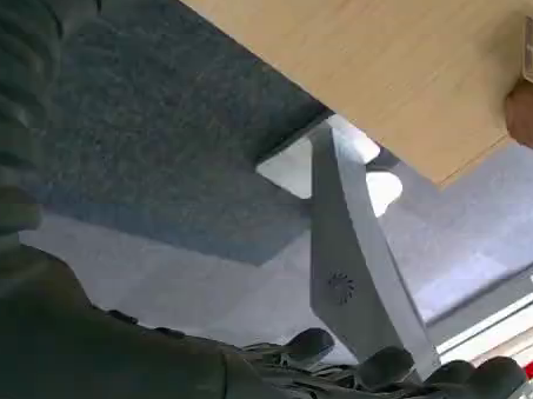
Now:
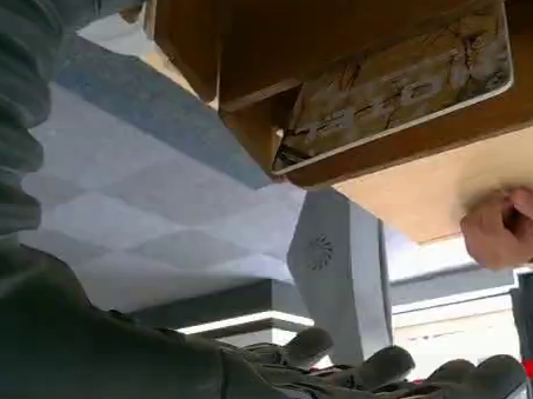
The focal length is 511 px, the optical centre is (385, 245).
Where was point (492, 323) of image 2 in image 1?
[530, 342]
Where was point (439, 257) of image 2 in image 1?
[456, 288]
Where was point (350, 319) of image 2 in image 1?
[392, 341]
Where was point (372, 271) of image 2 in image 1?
[398, 293]
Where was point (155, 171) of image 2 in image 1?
[160, 275]
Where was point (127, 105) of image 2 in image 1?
[117, 212]
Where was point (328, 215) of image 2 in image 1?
[339, 251]
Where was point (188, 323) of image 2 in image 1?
out of view
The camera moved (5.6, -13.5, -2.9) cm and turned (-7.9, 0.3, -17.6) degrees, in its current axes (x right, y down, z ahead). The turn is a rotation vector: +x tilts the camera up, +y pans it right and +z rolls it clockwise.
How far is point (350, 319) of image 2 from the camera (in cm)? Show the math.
Match in image 1: (392, 341)
Lens distortion: small
Without the rotation = (392, 341) rotated by (7.9, -0.3, 17.6) degrees = (371, 268)
Parallax in y = 268 - 319 = -51 px
Pixels from centre = 268 - 245 = 23 px
Depth = (focal length * move down - pixels from centre * move ahead) / parallax = (511 * (-13.5) - 23 * (-2.9)) / (-51) = (-6898.5 - (-66.7)) / (-51) = -6831.8 / (-51) = 134.0 cm
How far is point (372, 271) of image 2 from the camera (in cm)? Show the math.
Match in image 1: (398, 293)
Lens distortion: small
Without the rotation = (398, 293) rotated by (7.9, -0.3, 17.6) degrees = (391, 225)
Parallax in y = 225 - 271 = -46 px
Pixels from centre = 225 - 245 = -20 px
Depth = (focal length * move down - pixels from centre * move ahead) / parallax = (511 * (-13.5) - (-20) * (-2.9)) / (-46) = (-6898.5 - 58) / (-46) = -6956.5 / (-46) = 151.2 cm
